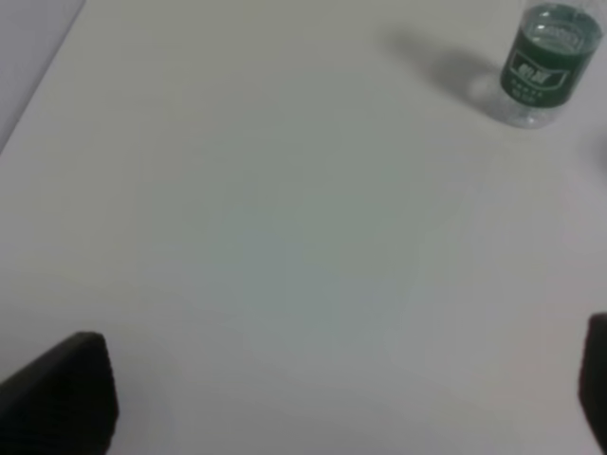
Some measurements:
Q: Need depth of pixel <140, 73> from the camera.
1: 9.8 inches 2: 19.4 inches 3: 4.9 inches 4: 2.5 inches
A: 2: 19.4 inches
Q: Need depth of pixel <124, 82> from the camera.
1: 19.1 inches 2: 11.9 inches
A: 1: 19.1 inches
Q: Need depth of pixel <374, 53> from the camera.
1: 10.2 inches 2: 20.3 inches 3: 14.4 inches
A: 2: 20.3 inches
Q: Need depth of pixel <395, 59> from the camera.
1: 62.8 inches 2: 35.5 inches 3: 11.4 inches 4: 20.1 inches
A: 4: 20.1 inches
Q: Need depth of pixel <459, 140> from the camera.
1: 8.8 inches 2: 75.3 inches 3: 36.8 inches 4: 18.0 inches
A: 4: 18.0 inches
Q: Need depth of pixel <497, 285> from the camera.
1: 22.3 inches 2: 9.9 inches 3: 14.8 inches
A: 3: 14.8 inches
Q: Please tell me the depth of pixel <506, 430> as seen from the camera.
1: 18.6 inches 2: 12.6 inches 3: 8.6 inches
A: 2: 12.6 inches
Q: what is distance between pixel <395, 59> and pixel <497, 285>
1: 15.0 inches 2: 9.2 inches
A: 2: 9.2 inches
